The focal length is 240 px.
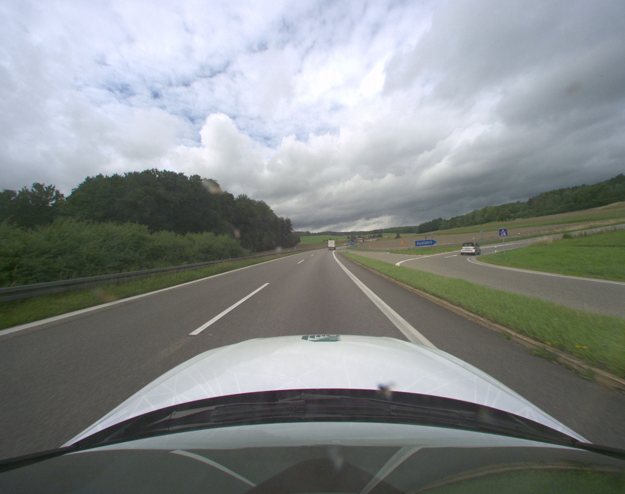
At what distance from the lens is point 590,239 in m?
24.8

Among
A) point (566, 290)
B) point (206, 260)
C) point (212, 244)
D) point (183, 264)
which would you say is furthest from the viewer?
point (212, 244)

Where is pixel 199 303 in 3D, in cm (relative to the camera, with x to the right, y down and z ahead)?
(-316, 154, 665)

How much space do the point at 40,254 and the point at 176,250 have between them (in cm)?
742

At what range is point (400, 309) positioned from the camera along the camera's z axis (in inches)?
218

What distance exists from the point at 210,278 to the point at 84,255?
4974 millimetres

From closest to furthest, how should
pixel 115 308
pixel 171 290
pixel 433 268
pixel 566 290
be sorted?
pixel 115 308
pixel 566 290
pixel 171 290
pixel 433 268

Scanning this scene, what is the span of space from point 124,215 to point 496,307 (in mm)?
81003

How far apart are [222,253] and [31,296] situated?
12621 mm

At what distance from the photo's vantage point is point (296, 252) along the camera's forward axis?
5173cm

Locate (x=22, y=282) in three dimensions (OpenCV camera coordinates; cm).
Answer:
(-777, 94, 651)

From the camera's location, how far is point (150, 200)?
214ft

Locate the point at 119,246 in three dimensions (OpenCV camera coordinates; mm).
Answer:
(-8364, -15, 10396)

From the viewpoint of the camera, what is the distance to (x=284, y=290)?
27.5ft

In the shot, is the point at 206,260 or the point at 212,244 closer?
the point at 206,260

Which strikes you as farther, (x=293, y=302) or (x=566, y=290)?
(x=566, y=290)

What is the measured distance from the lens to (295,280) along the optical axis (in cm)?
1091

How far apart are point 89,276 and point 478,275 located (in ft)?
51.0

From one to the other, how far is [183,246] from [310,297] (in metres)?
11.6

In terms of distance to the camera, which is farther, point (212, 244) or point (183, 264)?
point (212, 244)

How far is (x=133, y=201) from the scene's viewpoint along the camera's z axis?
61.8 meters

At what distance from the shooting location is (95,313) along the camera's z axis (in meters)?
5.93

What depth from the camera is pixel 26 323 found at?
5.28 meters
